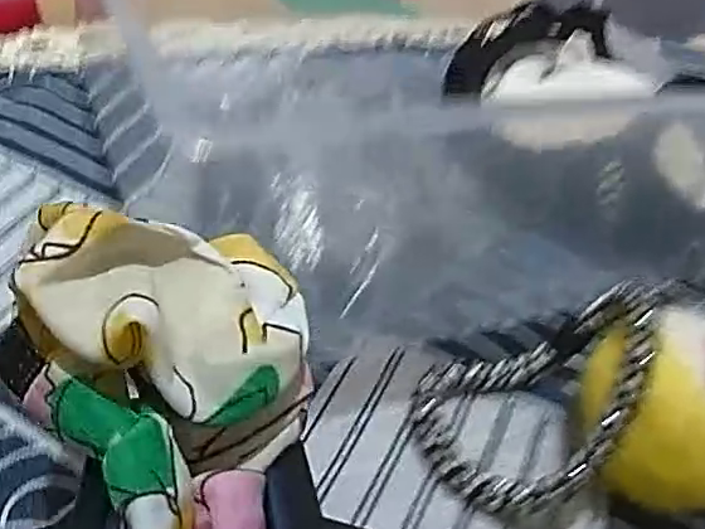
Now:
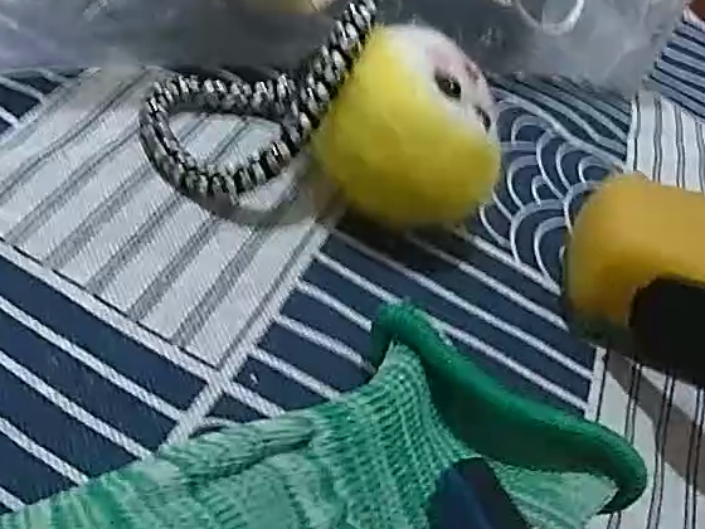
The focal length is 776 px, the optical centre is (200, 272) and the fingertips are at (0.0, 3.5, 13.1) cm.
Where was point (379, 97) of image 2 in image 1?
[674, 413]
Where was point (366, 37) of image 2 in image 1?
[657, 349]
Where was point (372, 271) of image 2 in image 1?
out of view
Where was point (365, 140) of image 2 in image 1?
[655, 453]
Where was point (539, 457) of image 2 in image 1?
out of view
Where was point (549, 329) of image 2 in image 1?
out of view
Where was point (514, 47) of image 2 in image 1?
out of view
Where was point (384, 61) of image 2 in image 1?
[676, 371]
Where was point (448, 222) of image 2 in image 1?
out of view
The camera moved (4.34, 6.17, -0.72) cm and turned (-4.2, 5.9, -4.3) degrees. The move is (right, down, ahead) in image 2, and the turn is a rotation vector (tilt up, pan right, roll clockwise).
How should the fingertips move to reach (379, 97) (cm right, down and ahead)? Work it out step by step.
Same point in image 1: (674, 413)
Lens distortion: too large to triangulate
Depth ≈ 15.4 cm
Right of the camera ≈ 3.7 cm
Down from the camera ≈ -3.6 cm
Offset = (right, down, depth) - fingertips = (3.7, -3.6, 15.4) - (0.0, 3.5, 13.1) = (3.7, -7.1, 2.3) cm
If I closed now, would that point be between the fingertips? no
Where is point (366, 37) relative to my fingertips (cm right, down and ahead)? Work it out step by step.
Same point in image 1: (657, 349)
Lens distortion: too large to triangulate
Depth ≈ 16.0 cm
Right of the camera ≈ 3.6 cm
Down from the camera ≈ -5.1 cm
Offset = (right, down, depth) - fingertips = (3.6, -5.1, 16.0) - (0.0, 3.5, 13.1) = (3.6, -8.6, 2.9) cm
If I closed now, would that point be between the fingertips? no
